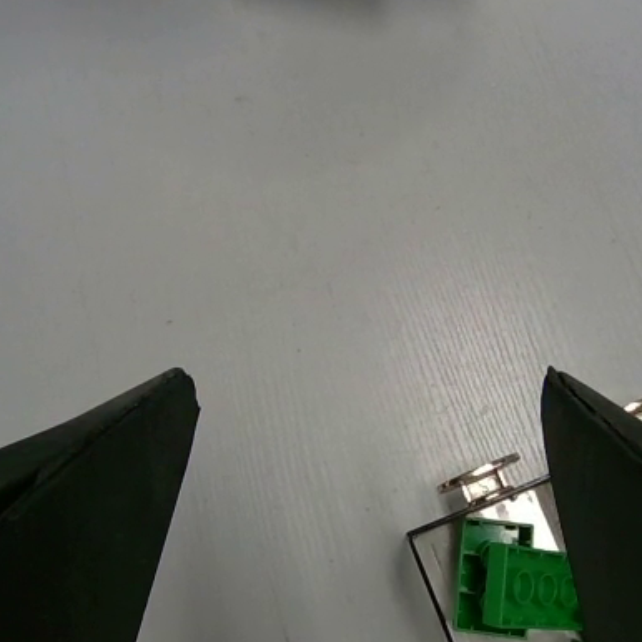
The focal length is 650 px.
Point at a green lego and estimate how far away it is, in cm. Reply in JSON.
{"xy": [529, 591], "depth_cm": 26.9}
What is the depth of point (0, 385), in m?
0.34
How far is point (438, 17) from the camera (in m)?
0.41
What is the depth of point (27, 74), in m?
0.40
